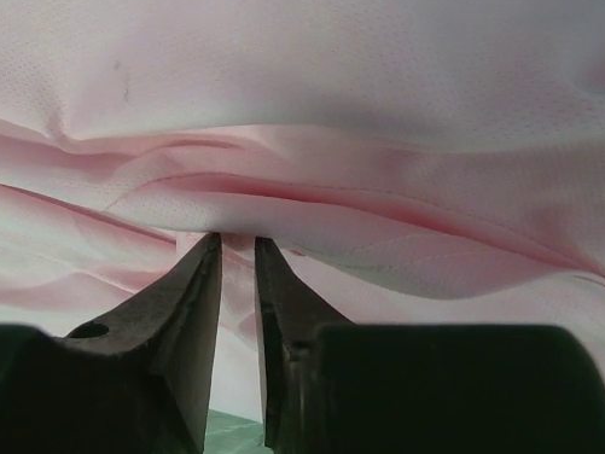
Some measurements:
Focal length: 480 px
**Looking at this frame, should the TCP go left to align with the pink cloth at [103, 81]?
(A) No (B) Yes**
B

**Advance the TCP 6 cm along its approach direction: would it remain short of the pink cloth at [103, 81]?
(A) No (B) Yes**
A

